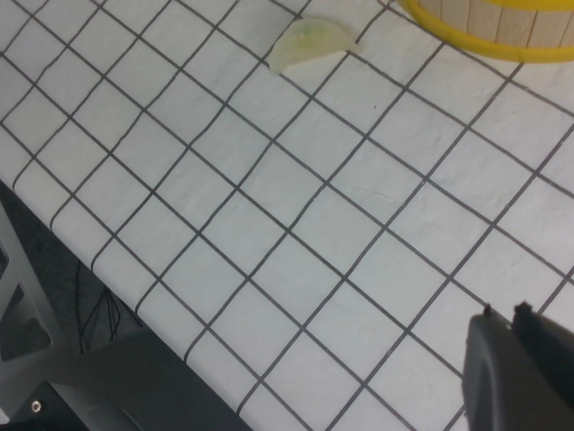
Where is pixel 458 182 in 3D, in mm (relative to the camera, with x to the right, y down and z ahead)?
(103, -20, 327)

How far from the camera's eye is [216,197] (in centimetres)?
36.6

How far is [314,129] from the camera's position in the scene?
360 mm

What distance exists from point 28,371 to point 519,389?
0.561m

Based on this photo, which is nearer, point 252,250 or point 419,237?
point 419,237

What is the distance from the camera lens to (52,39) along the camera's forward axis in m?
0.439

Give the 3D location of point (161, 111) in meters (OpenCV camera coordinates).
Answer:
(-0.091, -0.075, 0.396)

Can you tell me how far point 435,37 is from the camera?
0.354 m

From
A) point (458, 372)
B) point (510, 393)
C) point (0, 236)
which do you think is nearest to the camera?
point (510, 393)

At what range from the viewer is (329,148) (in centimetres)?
35.4

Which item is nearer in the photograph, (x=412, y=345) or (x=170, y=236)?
(x=412, y=345)

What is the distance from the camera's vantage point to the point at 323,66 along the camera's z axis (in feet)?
1.215

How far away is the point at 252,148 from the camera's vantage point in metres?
0.369

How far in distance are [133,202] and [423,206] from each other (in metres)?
0.198

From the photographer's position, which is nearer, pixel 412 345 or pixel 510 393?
pixel 510 393

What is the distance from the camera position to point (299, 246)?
342 mm

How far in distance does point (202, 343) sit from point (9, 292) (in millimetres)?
281

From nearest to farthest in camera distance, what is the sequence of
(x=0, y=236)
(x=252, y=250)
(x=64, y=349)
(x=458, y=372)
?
(x=458, y=372), (x=252, y=250), (x=0, y=236), (x=64, y=349)

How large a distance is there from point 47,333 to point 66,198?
0.785ft

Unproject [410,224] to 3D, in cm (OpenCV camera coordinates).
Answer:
(7.5, 0.5, 32.7)

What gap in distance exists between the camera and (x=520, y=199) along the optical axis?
1.032 ft

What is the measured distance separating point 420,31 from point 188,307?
0.236 metres

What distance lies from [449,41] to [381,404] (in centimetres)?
22.9
